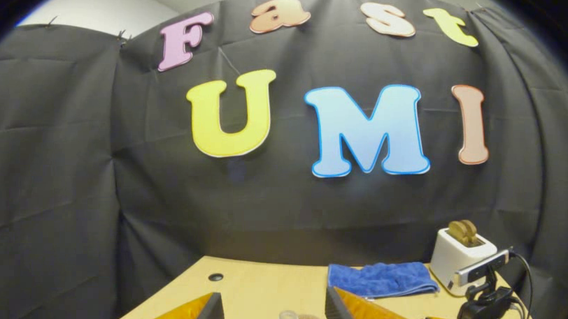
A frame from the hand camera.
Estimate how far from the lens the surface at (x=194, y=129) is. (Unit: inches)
30.6 in
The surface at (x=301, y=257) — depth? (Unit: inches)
28.2 in
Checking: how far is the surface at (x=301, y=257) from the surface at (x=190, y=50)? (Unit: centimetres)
109.0 cm
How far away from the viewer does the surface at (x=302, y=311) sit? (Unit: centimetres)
47.5 cm
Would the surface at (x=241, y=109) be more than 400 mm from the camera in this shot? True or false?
true
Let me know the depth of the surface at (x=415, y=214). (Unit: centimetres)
64.0 cm
